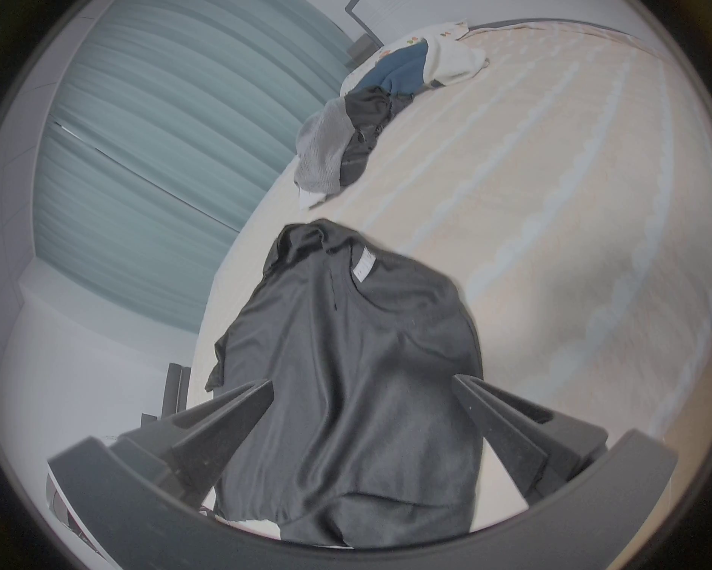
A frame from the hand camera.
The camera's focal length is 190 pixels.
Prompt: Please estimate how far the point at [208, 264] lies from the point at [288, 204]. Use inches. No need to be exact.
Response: about 62 in

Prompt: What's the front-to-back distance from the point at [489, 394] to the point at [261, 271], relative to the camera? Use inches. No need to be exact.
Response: about 15 in

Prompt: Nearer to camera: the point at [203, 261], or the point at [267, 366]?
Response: the point at [267, 366]

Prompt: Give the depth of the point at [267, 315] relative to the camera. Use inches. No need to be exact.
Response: about 13 in

